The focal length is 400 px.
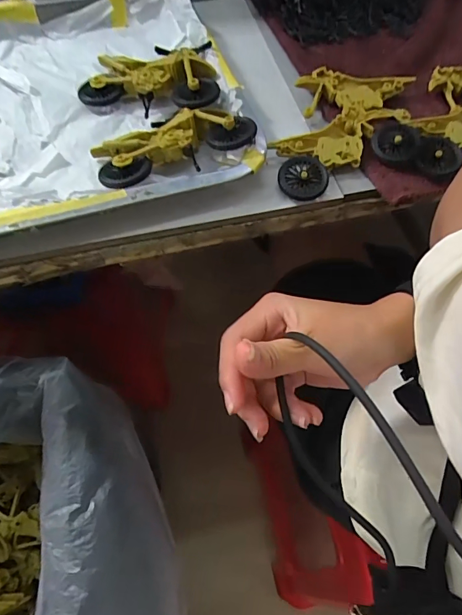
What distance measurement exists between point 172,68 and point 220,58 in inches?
1.77

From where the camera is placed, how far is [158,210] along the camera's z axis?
11.32 inches

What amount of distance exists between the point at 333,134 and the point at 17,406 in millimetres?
365

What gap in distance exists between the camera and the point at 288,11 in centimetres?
42.2

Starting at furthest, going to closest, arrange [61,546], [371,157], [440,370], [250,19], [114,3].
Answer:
1. [250,19]
2. [114,3]
3. [371,157]
4. [61,546]
5. [440,370]

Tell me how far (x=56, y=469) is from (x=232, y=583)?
0.747 meters

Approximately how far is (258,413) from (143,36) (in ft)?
1.242

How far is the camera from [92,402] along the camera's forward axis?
0.367 metres

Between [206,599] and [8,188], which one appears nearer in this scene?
[8,188]

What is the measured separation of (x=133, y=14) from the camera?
403mm

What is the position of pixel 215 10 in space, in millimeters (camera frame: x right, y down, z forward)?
(-17, -319, 438)

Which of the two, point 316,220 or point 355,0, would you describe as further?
point 355,0

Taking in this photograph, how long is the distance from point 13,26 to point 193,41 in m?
0.170

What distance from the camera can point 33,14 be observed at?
38.2 cm

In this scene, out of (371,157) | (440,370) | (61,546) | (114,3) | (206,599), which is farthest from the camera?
(206,599)

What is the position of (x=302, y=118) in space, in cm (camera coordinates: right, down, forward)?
(6.3, -16.6, 35.6)

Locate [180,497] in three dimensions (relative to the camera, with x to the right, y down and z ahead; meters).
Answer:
(-0.115, 0.441, 0.925)

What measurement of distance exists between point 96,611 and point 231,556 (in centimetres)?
70.7

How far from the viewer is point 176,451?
95.7 centimetres

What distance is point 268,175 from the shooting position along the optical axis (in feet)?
1.054

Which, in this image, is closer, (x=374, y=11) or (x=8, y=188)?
(x=8, y=188)

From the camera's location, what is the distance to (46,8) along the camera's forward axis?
390 mm

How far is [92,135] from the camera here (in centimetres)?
33.2
